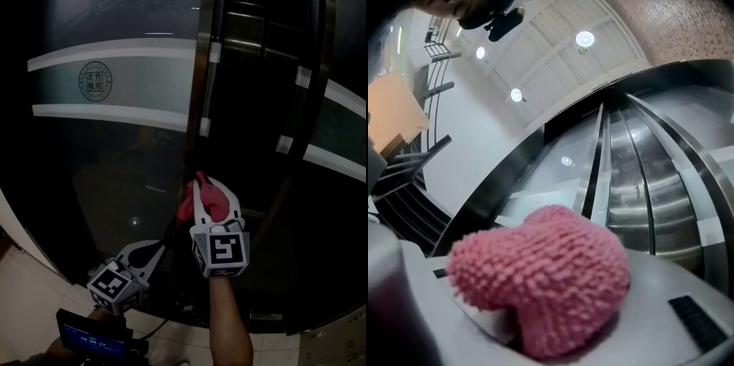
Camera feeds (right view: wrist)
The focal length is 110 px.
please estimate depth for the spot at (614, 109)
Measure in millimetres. Somewhere near 709 mm.
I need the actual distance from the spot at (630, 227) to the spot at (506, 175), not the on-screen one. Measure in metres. Looks like 0.927 m.
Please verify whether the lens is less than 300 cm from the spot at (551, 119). Yep
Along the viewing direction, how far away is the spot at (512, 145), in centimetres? Roughly 439.8 cm from the viewpoint.
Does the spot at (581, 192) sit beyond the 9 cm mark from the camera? Yep
